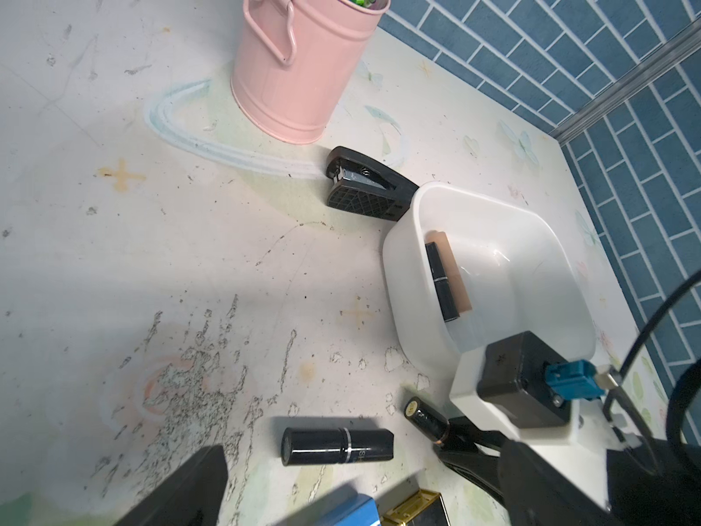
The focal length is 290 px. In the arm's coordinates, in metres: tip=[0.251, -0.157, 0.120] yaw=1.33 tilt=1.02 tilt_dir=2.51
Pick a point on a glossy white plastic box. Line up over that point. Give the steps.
Glossy white plastic box: pixel (519, 236)
Going straight down, the gripper lands at: (263, 440)
Offset right in the picture ≈ 0.269 m
Offset up in the picture ≈ 0.207 m
Picture right, in the arm's axes = (cos(yaw), sin(yaw)) = (cos(1.33), sin(1.33)) = (0.238, 0.971)
Picture up, in the arm's axes = (-sin(yaw), cos(yaw)) = (-0.971, 0.238)
Move = offset right × picture right + offset up × picture up = 0.269 × (0.238, 0.971) + 0.207 × (-0.971, 0.238) = (-0.137, 0.310) m
Target = tip + move = (0.251, -0.157) + (-0.137, 0.310) = (0.114, 0.153) m
Length of the move = √((-0.137)² + 0.310²) = 0.339 m
Lined up to begin with (within 0.02 m)? 0.339 ≥ 0.02, so no
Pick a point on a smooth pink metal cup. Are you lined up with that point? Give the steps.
Smooth pink metal cup: pixel (297, 78)
Going straight down, the gripper lands at: (263, 440)
Offset right in the picture ≈ -0.025 m, after correcting for the viewing angle (in raw pixels, the point is right of the landing spot)
Offset up in the picture ≈ 0.230 m
Picture right, in the arm's axes = (cos(yaw), sin(yaw)) = (cos(1.33), sin(1.33)) = (0.238, 0.971)
Picture up, in the arm's axes = (-sin(yaw), cos(yaw)) = (-0.971, 0.238)
Move = offset right × picture right + offset up × picture up = -0.025 × (0.238, 0.971) + 0.230 × (-0.971, 0.238) = (-0.229, 0.030) m
Target = tip + move = (0.251, -0.157) + (-0.229, 0.030) = (0.022, -0.127) m
Length of the move = √((-0.229)² + 0.030²) = 0.231 m
Lined up (within 0.02 m)? 0.231 ≥ 0.02, so no
